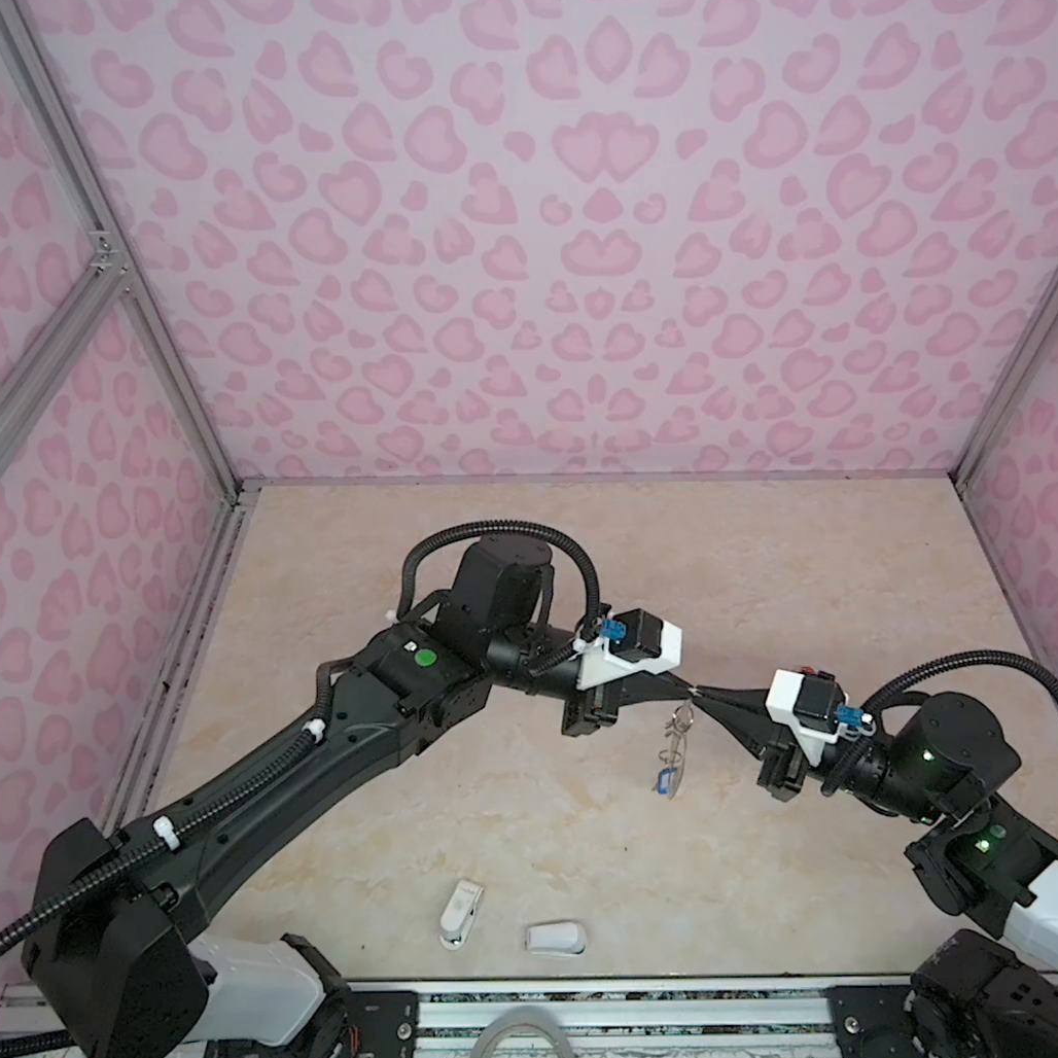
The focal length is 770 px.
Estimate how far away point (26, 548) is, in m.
0.817
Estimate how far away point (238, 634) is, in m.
1.060
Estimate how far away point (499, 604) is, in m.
0.569
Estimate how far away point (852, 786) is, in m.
0.609
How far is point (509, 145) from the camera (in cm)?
88.1
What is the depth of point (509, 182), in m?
0.913
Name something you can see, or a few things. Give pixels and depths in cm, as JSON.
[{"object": "white rounded plastic piece", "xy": [553, 938], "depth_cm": 78.6}, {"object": "aluminium base rail", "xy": [650, 1049], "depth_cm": 74.4}, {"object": "white clip device", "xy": [458, 917], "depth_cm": 78.4}]
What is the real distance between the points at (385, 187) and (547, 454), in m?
0.461
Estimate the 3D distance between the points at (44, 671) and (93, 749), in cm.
13.7
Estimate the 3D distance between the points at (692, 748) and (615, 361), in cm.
53.9
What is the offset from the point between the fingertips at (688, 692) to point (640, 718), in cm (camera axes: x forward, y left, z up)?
1.9, 3.8, -2.7
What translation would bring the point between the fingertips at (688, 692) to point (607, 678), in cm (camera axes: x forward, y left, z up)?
-7.2, 7.3, 2.4
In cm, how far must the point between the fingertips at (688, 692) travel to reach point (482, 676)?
19.4
